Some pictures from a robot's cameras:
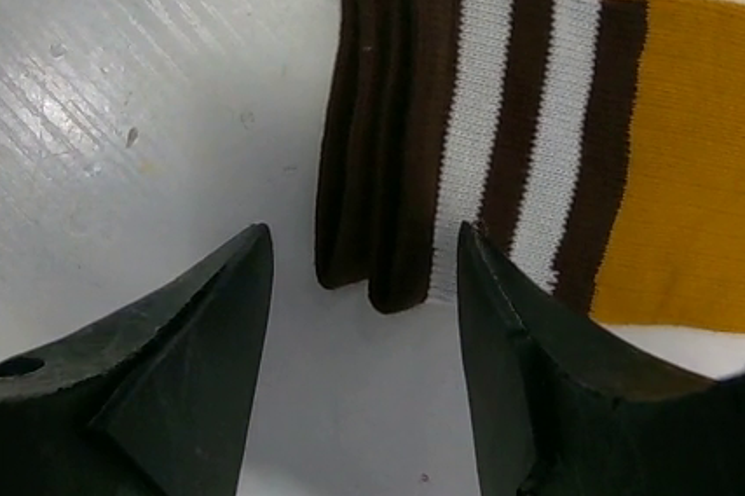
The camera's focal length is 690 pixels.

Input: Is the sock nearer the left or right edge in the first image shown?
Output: Right.
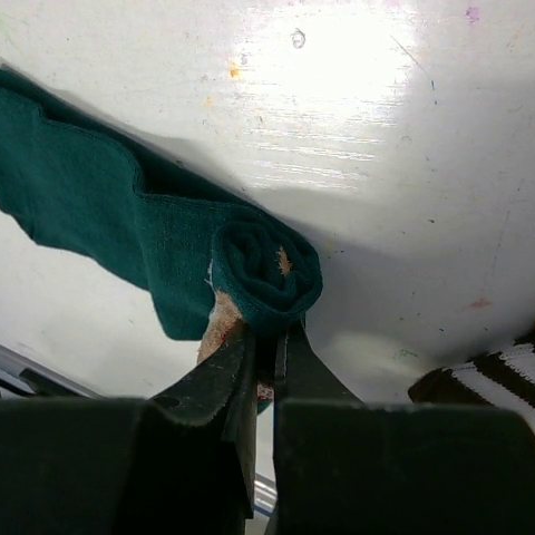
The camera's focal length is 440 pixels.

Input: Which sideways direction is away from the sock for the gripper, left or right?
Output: Right.
